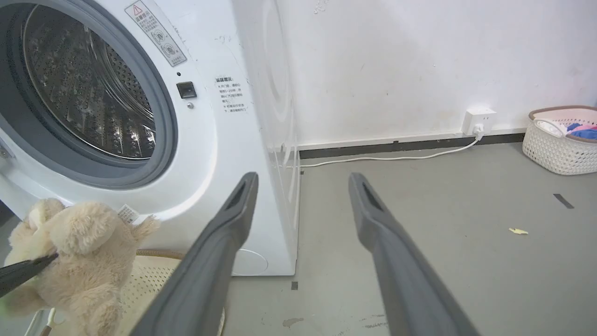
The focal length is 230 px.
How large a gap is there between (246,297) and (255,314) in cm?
4.8

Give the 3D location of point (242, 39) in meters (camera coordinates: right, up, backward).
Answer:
(-0.063, 0.146, -0.263)

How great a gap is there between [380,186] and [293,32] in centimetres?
58.5

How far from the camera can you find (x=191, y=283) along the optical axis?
0.199 feet

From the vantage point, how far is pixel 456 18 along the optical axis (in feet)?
2.220

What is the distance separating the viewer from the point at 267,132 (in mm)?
356

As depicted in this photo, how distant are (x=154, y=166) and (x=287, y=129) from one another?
306 mm

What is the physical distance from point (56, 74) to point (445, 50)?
103.2 centimetres

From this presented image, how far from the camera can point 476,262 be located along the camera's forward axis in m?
0.541

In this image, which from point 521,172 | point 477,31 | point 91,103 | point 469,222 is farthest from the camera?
point 521,172

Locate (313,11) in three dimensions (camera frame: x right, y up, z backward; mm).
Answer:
(49, 465, -682)

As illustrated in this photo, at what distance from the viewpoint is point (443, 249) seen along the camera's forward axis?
0.580 meters

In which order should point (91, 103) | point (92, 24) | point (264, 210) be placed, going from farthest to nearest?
point (91, 103) → point (264, 210) → point (92, 24)

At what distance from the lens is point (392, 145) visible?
0.914 meters

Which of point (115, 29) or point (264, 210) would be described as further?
point (264, 210)

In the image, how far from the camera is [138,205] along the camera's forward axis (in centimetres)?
45.5

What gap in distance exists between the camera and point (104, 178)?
42.6 cm

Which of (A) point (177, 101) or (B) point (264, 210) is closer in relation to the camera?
(A) point (177, 101)

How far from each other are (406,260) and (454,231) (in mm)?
698

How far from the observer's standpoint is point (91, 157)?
0.465m

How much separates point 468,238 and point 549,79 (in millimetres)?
681

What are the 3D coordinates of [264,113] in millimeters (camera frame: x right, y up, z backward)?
(-47, 78, -337)

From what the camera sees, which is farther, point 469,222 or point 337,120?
point 337,120
